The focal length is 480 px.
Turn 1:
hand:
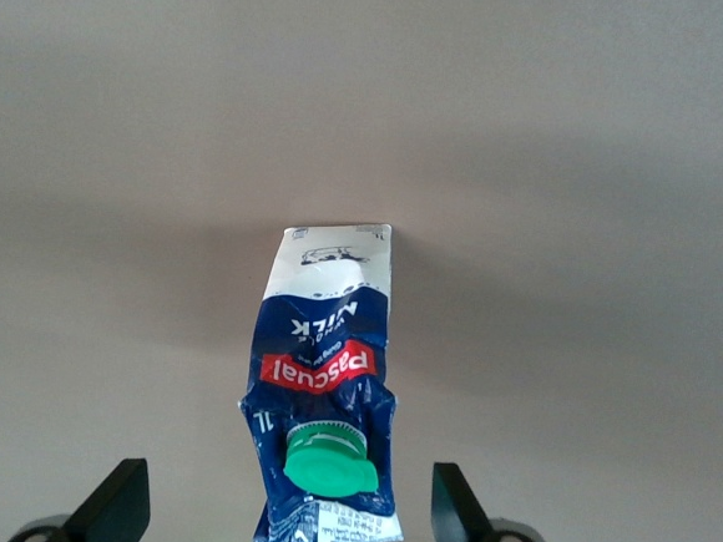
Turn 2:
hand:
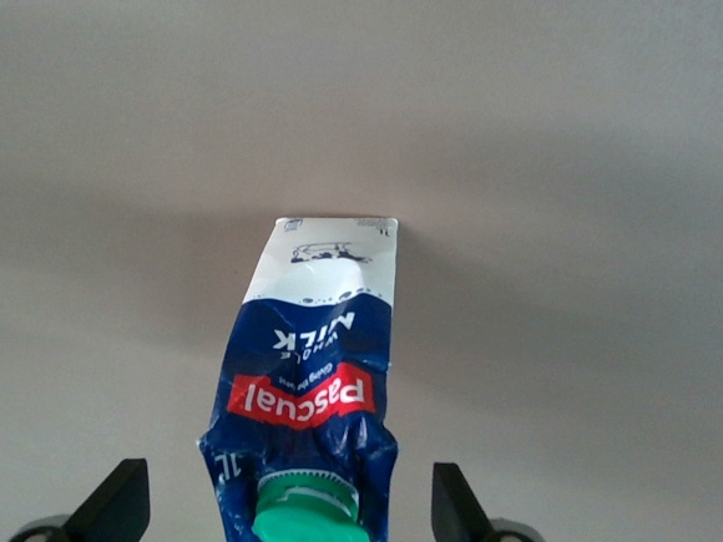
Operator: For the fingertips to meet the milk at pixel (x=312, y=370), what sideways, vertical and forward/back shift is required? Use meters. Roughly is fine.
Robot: Right 0.01 meters, up 0.03 meters, forward 0.01 meters
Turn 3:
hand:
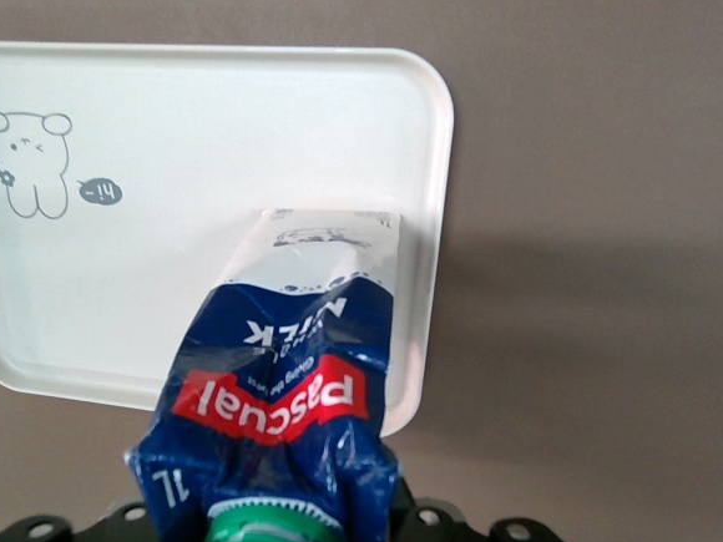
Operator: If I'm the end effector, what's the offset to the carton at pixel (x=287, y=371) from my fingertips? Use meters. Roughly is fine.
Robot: Left 0.00 meters, up 0.04 meters, back 0.03 meters
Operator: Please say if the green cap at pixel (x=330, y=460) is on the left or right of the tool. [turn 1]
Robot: Right
